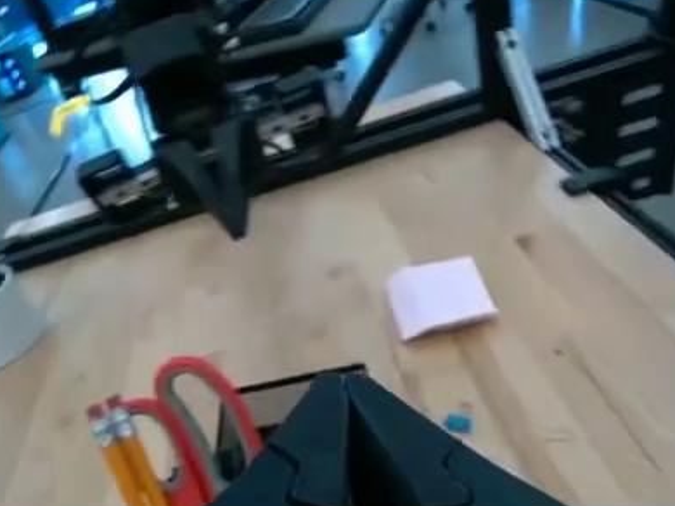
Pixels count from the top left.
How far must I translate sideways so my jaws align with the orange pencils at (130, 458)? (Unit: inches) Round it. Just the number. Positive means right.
-3
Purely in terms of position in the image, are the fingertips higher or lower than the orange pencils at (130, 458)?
higher
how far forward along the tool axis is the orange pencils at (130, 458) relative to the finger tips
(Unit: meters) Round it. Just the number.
0.12
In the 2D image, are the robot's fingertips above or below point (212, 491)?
above
